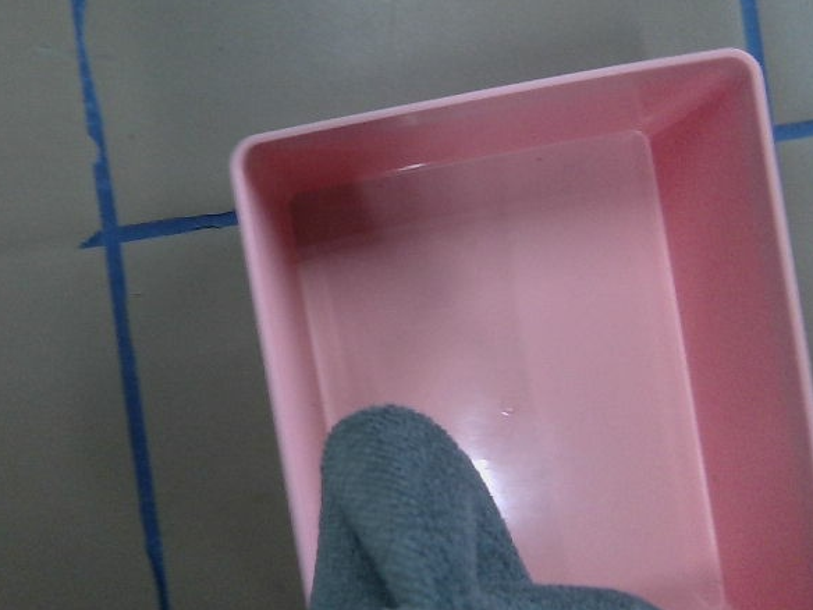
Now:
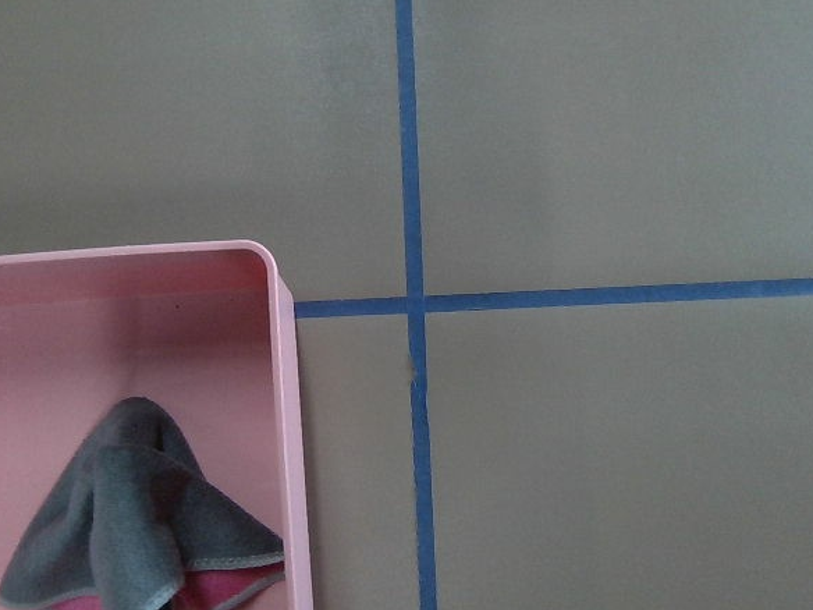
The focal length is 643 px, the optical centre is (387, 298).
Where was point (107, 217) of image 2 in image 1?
[467, 80]
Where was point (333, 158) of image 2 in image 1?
out of view
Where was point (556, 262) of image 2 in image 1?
out of view
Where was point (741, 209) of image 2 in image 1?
out of view
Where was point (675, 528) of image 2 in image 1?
out of view
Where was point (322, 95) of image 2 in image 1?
out of view
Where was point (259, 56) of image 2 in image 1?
out of view
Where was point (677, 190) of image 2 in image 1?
out of view
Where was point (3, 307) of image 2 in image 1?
[378, 180]
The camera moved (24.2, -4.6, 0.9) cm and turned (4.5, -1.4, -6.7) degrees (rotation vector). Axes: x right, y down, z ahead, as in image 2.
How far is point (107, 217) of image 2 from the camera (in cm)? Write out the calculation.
Same point in image 1: (467, 80)
Lens distortion: small
With the camera's turn undone = (467, 80) rotated by (-4.5, 1.4, 6.7) degrees = (503, 146)
Disparity in x = 503 − 107 = 396 px
Pixels from centre = 503 − 387 = 116 px
Depth = (focal length × move right − pixels from centre × move ahead) ÷ disparity = (643 × 24.2 − 116 × 0.9) ÷ 396 = (15560.6 − 104.4) ÷ 396 = 15456.2 ÷ 396 = 39.0 cm
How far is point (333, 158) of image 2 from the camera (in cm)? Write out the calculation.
Same point in image 1: out of view, so can't triangulate
Depth ≈ 39.3 cm
